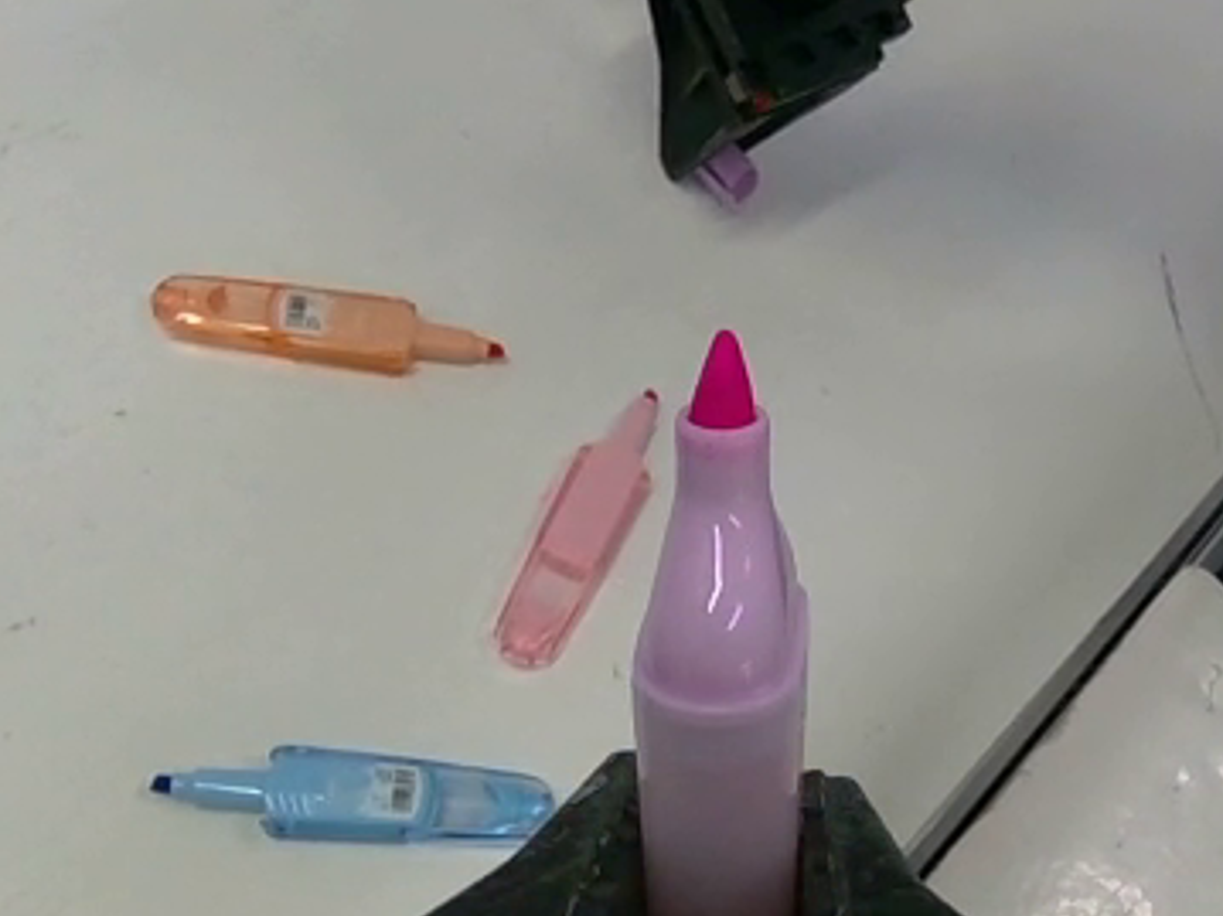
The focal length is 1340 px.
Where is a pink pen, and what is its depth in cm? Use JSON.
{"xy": [720, 665], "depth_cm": 10.6}
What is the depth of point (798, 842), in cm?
12.0
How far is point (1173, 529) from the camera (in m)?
0.54
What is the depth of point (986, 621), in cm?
49.5
